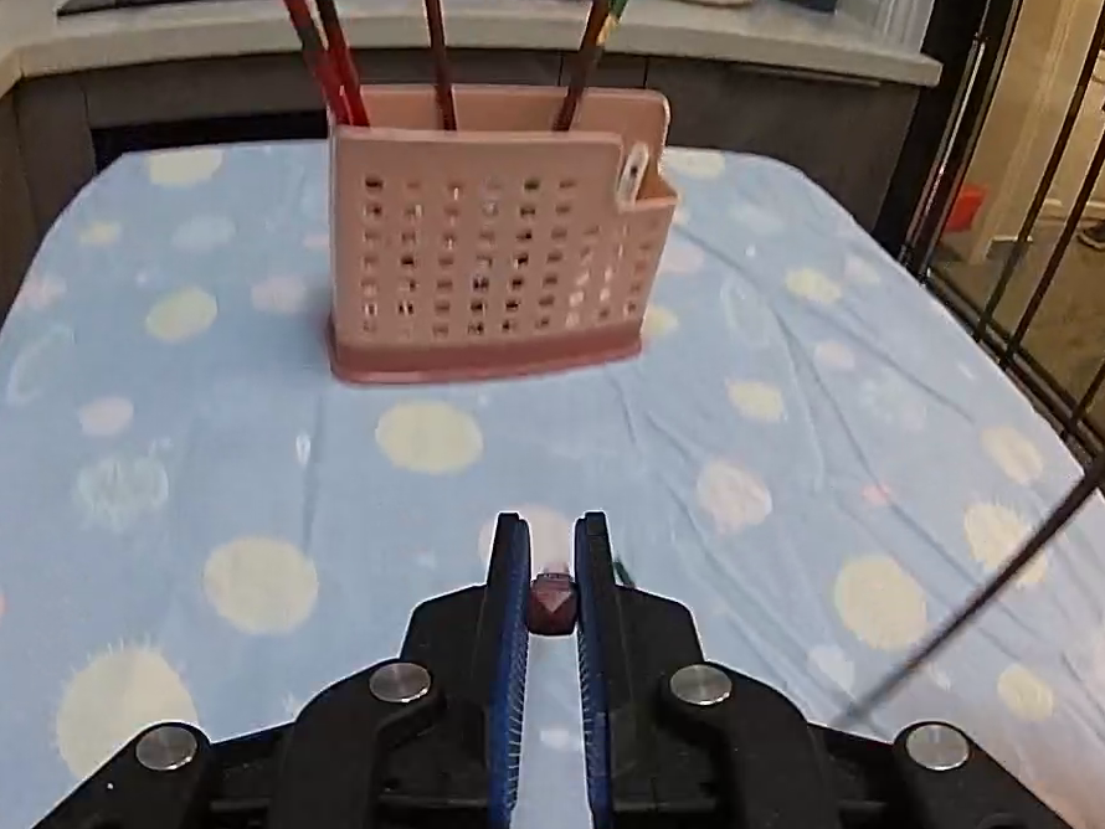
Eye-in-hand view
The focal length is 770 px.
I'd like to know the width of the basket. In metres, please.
0.178 m
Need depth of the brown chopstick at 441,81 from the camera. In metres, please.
0.378 m
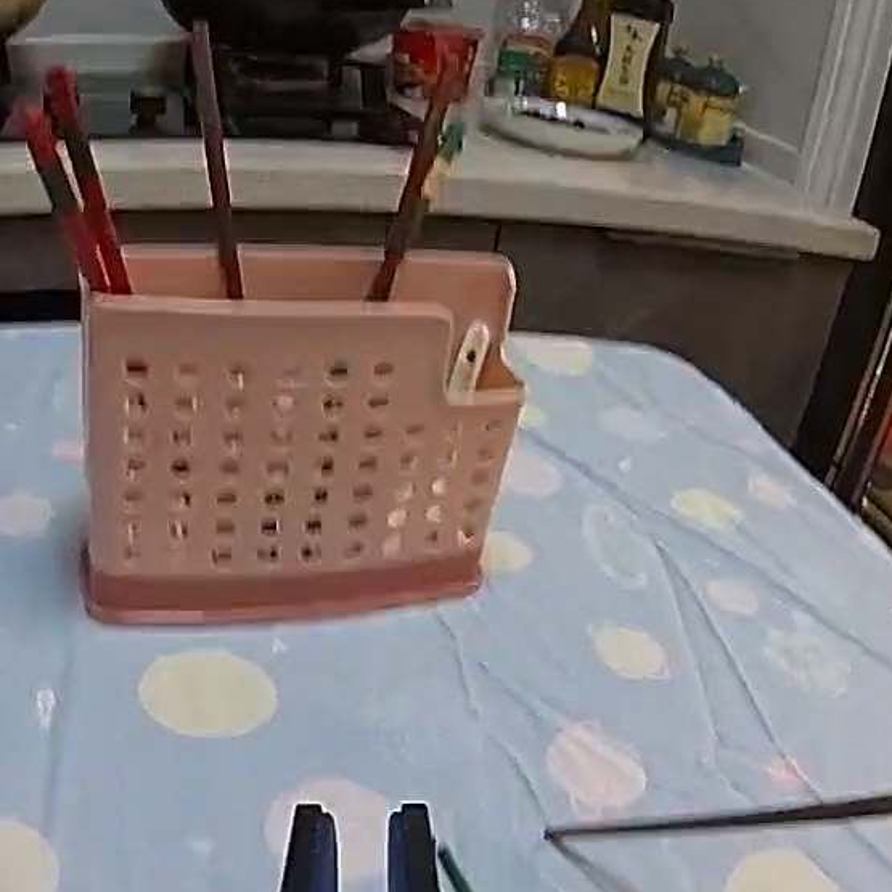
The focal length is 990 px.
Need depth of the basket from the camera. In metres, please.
0.387 m
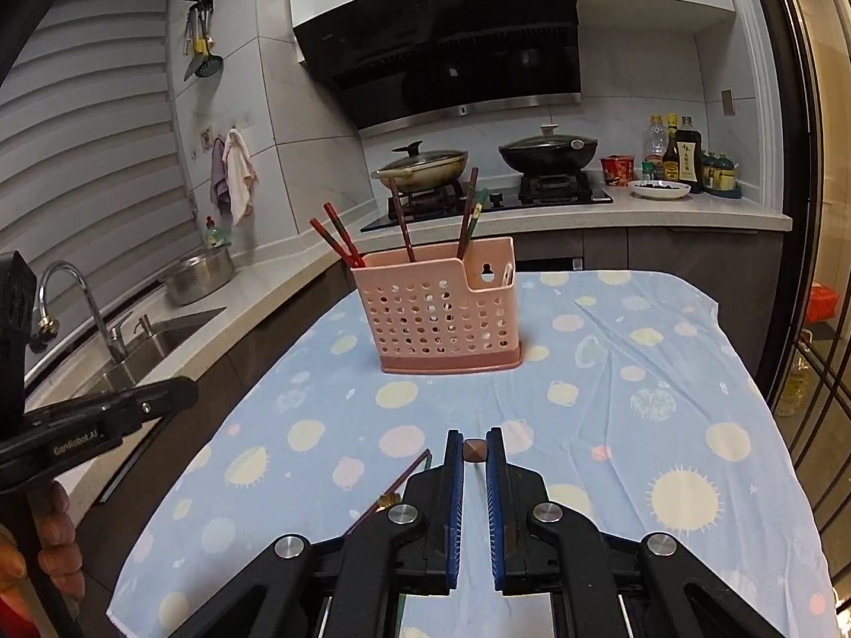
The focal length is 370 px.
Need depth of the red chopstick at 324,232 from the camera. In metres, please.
0.375 m
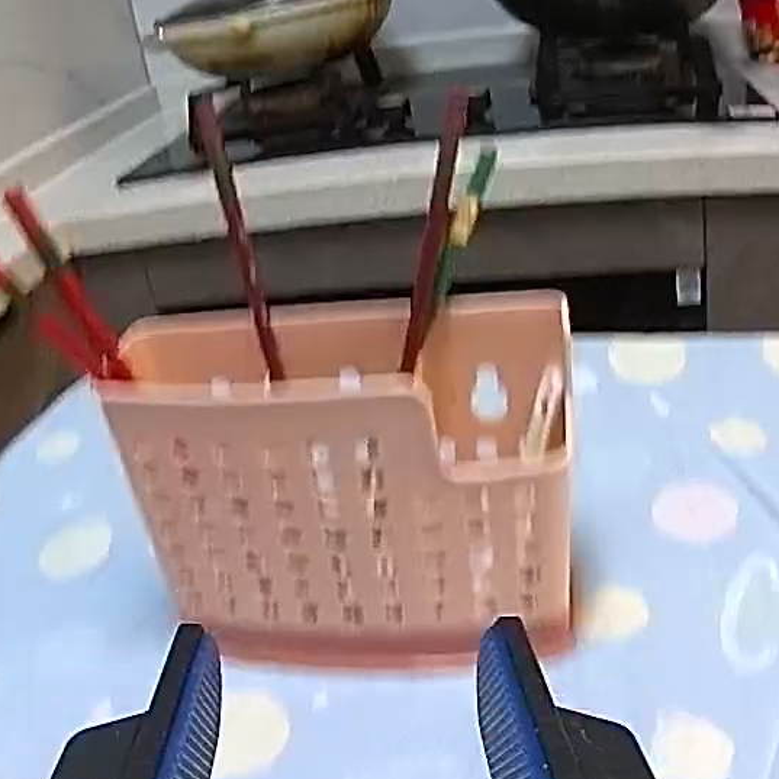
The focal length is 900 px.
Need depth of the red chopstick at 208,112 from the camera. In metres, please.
0.367 m
